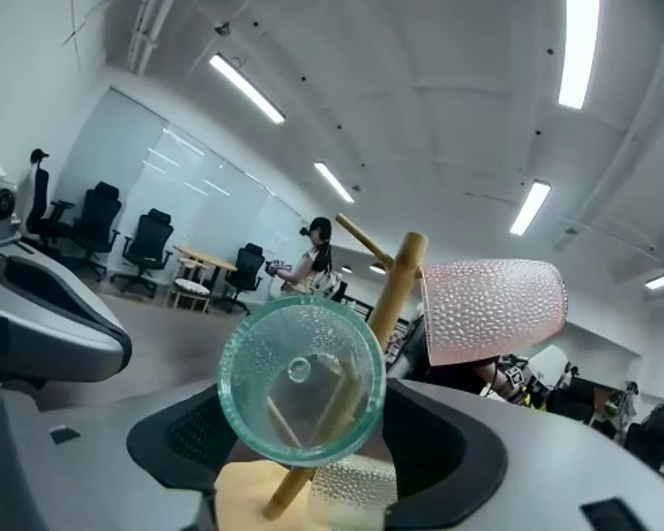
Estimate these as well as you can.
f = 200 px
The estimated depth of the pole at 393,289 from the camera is 6 inches.
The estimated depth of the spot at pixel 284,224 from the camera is 174 inches.
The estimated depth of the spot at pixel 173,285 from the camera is 72 inches.
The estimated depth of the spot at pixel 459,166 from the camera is 118 inches.
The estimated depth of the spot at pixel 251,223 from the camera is 148 inches.
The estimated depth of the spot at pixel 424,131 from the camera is 107 inches.
